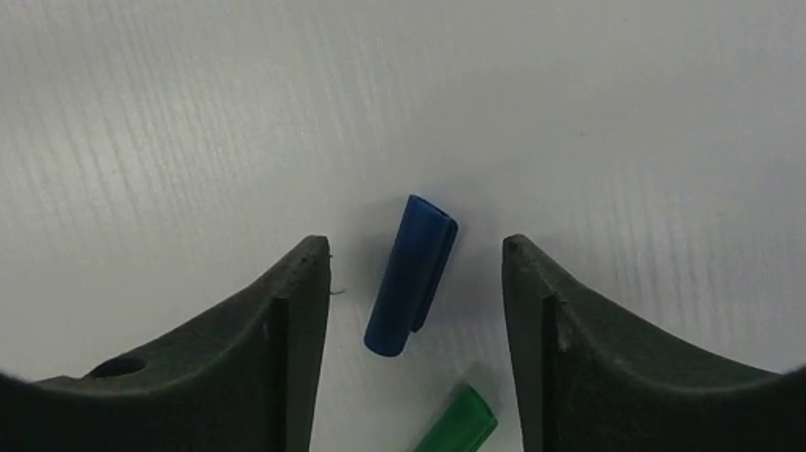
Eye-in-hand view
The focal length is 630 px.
In which direction and by how much should the end effector translate sideways to align with the green cap in millimeters? No need to be exact. right by 14
